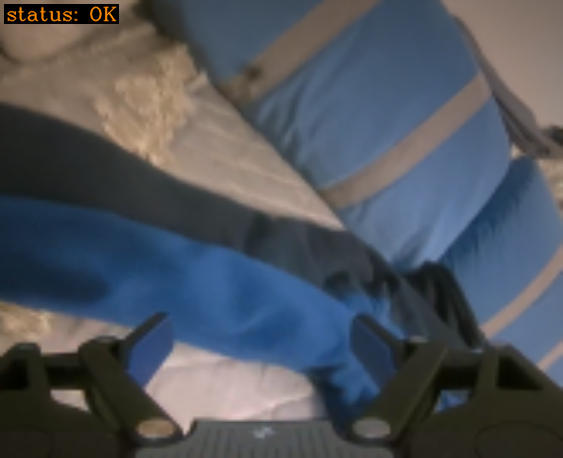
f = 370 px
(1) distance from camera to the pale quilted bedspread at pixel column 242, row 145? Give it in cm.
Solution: around 43.5 cm
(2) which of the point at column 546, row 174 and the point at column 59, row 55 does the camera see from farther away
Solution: the point at column 546, row 174
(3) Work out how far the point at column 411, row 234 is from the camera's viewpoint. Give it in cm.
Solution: around 51.5 cm
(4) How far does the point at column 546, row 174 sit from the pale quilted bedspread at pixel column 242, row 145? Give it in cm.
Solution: around 54.9 cm
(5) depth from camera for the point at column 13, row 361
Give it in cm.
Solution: around 7.2 cm
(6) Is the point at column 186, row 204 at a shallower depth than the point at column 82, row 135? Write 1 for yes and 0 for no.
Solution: 0
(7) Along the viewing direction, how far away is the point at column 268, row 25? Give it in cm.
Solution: around 38.0 cm
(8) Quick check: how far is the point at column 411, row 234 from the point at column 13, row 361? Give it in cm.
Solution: around 51.5 cm
